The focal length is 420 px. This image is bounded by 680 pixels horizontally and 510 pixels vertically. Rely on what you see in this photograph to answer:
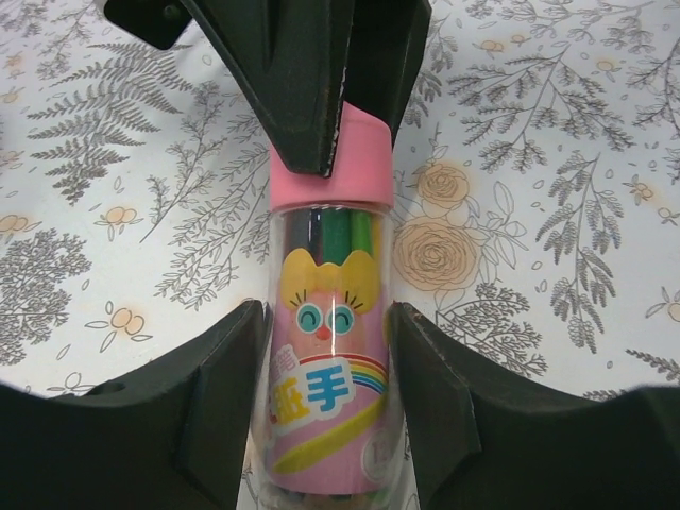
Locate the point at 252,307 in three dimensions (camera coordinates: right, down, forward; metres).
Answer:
(-0.025, 0.016, 0.133)

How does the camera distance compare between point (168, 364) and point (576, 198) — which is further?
point (576, 198)

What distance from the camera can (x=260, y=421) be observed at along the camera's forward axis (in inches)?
5.08

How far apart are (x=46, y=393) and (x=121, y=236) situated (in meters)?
0.079

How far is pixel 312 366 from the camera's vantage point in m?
0.119

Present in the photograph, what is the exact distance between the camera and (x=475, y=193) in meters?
0.210

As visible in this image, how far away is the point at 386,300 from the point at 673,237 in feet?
0.505

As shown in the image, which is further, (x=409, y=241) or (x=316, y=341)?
(x=409, y=241)

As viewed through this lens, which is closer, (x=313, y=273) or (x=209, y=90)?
(x=313, y=273)

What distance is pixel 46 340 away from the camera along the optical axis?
18.6 cm

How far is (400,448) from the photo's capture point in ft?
0.434

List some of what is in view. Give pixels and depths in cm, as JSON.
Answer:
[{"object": "pink-orange patterned label", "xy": [324, 398], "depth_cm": 11.7}, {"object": "pink cap", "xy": [332, 170], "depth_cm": 12.3}]

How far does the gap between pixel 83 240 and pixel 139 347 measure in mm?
72

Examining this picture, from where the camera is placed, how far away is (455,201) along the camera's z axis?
0.683 feet

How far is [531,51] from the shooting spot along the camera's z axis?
0.260 m

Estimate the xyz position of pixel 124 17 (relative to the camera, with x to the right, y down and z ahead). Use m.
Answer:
(-0.102, -0.119, 0.203)

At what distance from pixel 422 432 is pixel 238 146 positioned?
190 millimetres

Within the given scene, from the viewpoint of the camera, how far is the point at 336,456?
0.379ft
